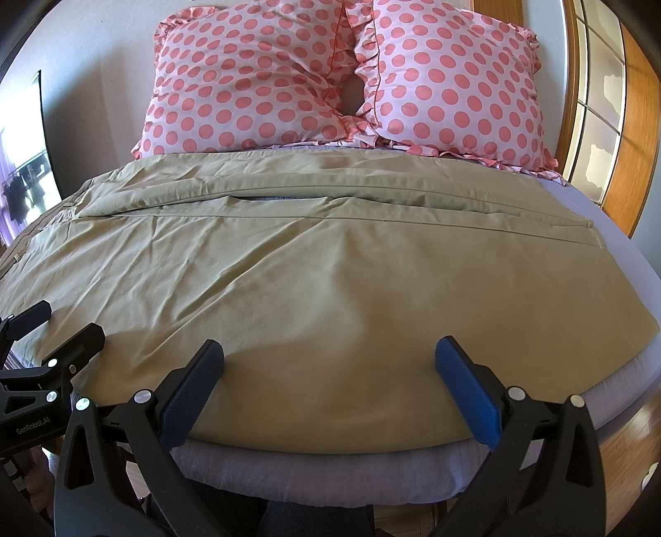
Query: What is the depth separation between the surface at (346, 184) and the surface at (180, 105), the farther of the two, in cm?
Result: About 11.6 centimeters
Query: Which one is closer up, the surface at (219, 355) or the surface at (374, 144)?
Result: The surface at (219, 355)
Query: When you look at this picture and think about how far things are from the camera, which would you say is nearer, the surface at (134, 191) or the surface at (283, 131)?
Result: The surface at (134, 191)
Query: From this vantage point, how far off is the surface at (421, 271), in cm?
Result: About 15.4 centimeters
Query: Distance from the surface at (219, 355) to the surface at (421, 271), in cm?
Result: About 12.5 centimeters
